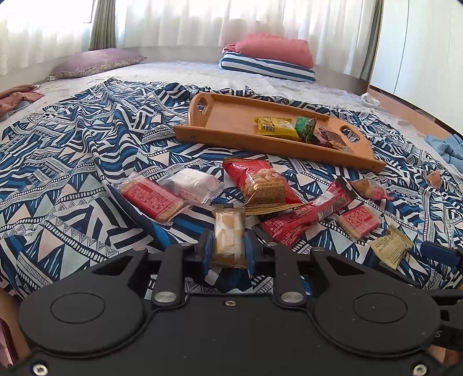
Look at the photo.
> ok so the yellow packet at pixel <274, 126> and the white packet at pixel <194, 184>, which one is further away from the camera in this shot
The yellow packet
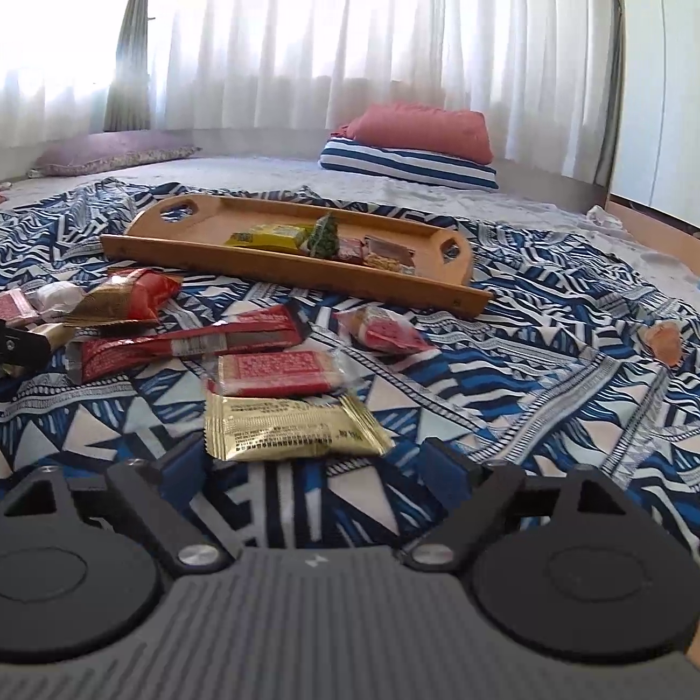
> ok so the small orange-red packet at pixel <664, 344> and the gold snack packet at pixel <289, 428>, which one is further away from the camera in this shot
The small orange-red packet
